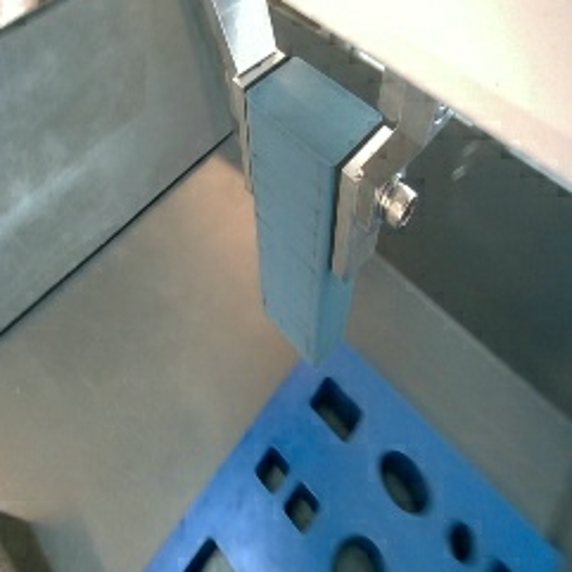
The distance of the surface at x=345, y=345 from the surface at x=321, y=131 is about 25.3 cm.
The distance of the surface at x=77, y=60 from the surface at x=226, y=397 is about 36.9 cm.
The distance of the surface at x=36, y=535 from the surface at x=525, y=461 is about 46.6 cm.
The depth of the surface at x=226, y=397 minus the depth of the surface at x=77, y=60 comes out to -7.4 cm.
